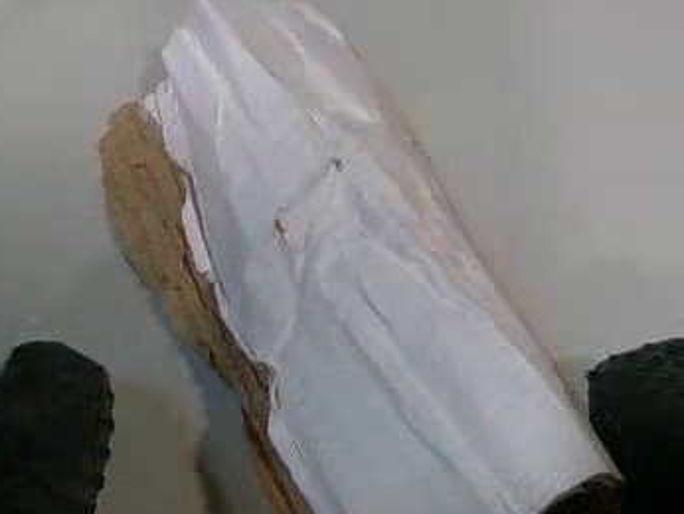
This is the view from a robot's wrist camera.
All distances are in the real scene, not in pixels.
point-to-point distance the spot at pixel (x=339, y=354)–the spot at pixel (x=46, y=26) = 3.4 inches
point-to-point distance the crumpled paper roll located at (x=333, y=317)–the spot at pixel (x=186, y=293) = 1.2 inches
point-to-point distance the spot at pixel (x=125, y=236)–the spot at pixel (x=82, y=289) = 0.4 inches
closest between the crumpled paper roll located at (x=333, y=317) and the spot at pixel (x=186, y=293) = the crumpled paper roll located at (x=333, y=317)
